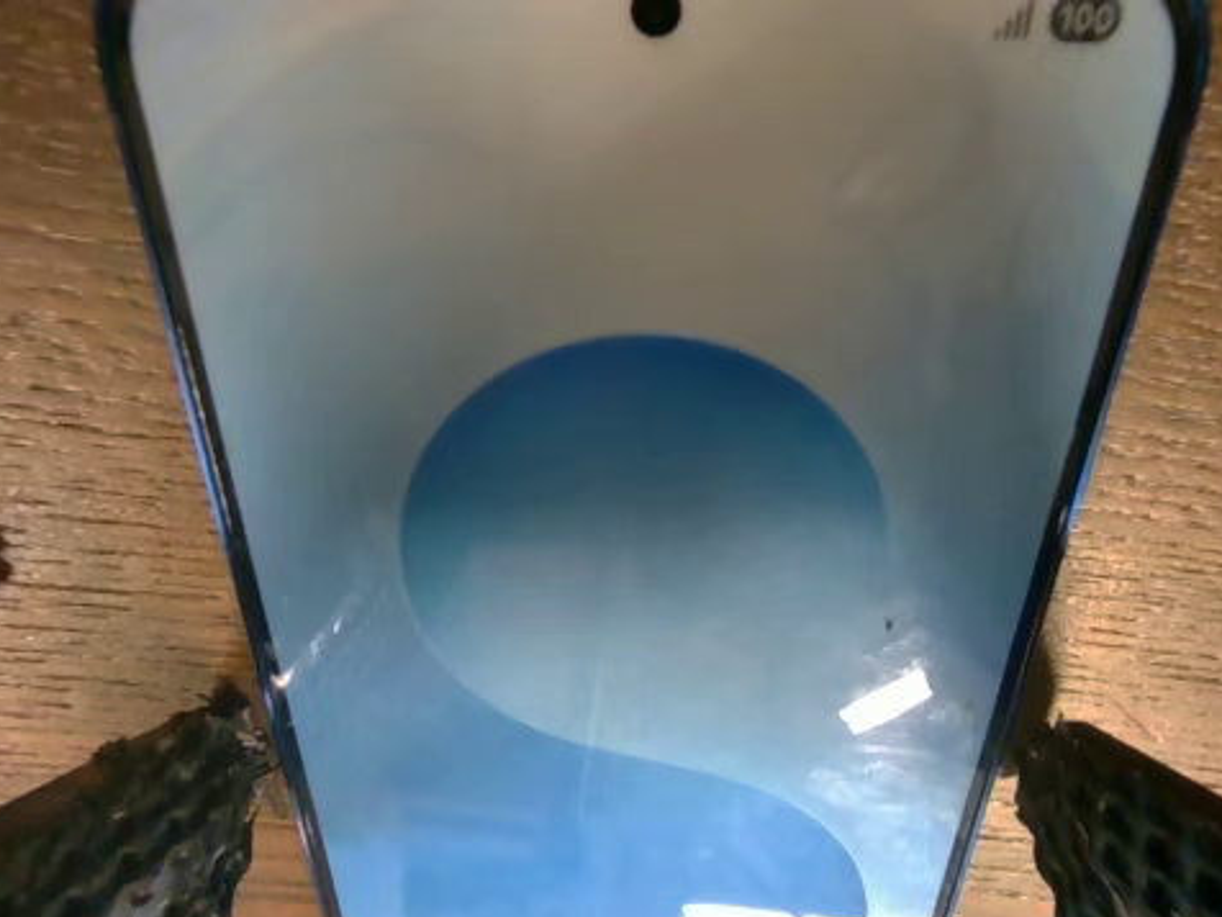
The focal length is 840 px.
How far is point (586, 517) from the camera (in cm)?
7.8
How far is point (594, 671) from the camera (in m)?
0.086
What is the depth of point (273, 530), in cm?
7.8
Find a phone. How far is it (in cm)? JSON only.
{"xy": [648, 278], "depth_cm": 6.8}
